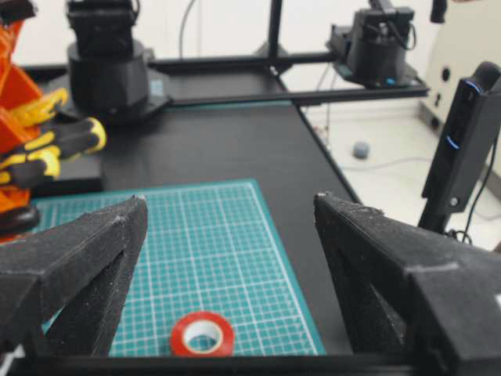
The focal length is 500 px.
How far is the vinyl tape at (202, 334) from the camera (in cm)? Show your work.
True span: about 5.9 cm
Opposite edges: (171, 334), (234, 334)
Span in the image = 234 - 171 = 63 px
Distance from the camera = focal length * true span / span in the image = 500 * 5.9 / 63 = 46.8 cm
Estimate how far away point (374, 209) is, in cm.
14.3
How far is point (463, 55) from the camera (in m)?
2.04
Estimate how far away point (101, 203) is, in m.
0.64
